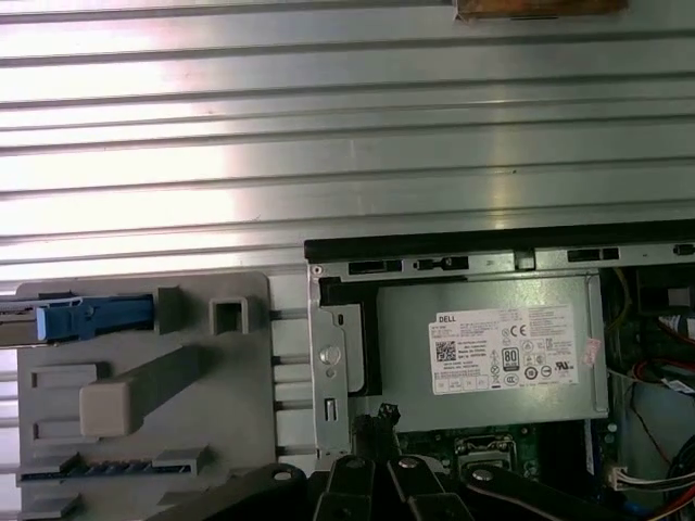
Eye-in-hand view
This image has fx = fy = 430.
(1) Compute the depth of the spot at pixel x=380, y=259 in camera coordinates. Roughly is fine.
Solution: Maybe 21 centimetres.
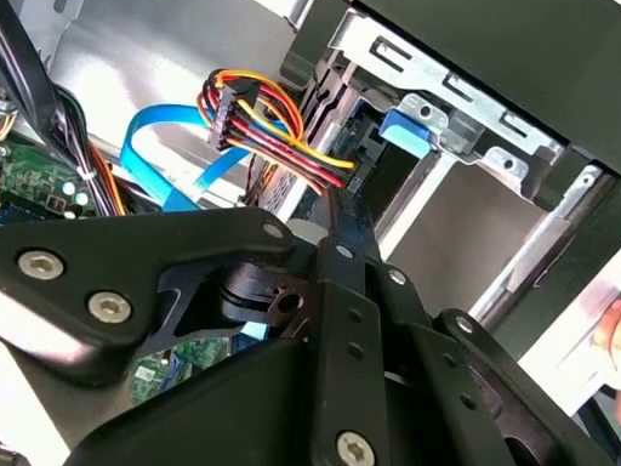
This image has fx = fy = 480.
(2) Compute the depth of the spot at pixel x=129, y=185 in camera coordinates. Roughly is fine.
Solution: Maybe 26 centimetres.
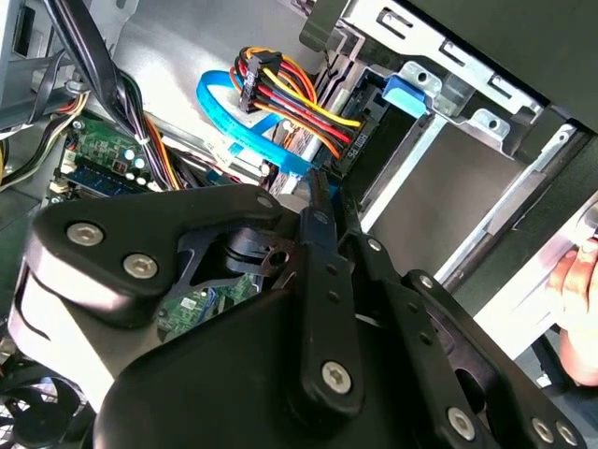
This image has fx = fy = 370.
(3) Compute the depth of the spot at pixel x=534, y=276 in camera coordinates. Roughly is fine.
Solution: Maybe 38 centimetres.
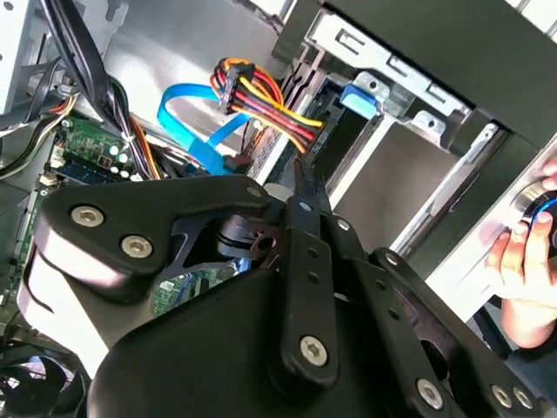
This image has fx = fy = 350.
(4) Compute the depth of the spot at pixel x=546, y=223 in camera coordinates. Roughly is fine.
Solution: Maybe 35 centimetres.
